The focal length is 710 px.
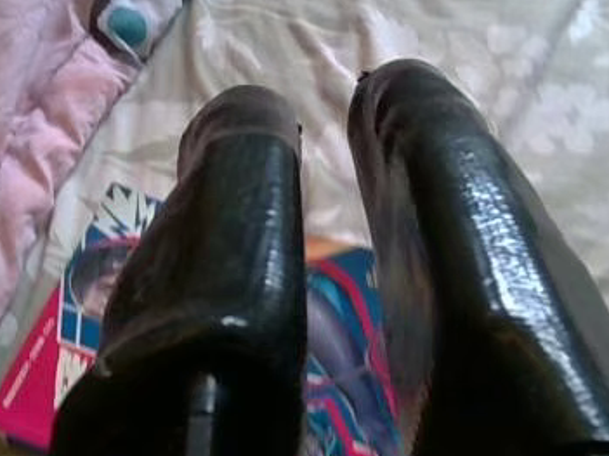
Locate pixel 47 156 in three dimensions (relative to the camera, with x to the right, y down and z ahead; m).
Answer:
(-0.158, -0.044, 0.425)

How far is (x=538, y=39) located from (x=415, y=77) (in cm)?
43.2

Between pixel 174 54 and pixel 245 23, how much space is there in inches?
2.29

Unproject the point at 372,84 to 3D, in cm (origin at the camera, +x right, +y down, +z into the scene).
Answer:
(1.0, -2.1, 10.0)

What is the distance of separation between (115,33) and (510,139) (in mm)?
276

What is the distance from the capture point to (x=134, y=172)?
436 millimetres

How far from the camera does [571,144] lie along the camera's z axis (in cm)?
42.8

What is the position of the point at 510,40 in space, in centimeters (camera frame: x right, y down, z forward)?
(14.5, -13.2, 48.3)

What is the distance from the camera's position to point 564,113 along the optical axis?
443mm

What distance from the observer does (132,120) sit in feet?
1.514

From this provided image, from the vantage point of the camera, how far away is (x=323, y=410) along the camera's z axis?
32.7 cm

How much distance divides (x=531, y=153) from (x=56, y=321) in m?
0.294

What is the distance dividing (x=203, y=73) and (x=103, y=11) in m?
0.081

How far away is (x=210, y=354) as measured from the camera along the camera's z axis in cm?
7.8

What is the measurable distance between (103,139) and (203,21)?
0.126 meters

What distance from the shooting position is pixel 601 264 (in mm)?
379

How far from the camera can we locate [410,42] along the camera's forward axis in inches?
19.14

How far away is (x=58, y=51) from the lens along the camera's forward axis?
45.5 centimetres
